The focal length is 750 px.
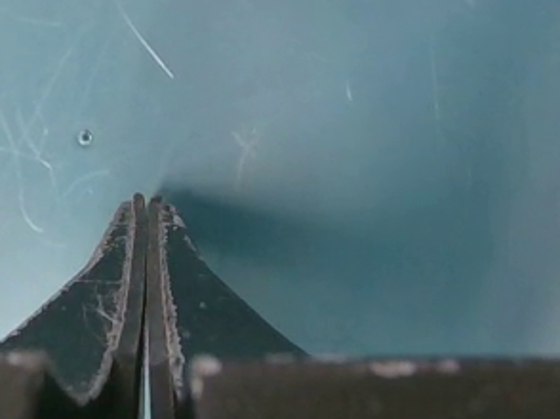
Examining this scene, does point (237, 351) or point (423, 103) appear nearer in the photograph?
point (237, 351)

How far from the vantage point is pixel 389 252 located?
0.146 m

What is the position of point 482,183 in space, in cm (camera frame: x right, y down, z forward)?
(3.6, -0.5, 14.1)

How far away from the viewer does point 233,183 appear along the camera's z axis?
5.87 inches

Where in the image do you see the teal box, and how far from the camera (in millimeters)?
(124,2), 147 millimeters

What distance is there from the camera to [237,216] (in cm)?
15.0

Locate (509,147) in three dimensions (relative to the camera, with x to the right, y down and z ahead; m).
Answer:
(0.040, -0.011, 0.139)

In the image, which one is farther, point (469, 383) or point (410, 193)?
point (410, 193)

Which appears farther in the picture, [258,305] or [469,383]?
[258,305]

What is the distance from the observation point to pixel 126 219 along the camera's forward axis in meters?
0.133

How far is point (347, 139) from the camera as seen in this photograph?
144 millimetres

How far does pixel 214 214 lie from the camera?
0.494 feet

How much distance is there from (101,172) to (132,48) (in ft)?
0.088

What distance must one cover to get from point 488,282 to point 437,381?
11.2 centimetres

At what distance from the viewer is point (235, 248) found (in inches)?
5.95

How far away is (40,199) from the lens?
0.515 ft

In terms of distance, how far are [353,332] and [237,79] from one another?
5.3 cm

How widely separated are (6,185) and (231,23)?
0.061m
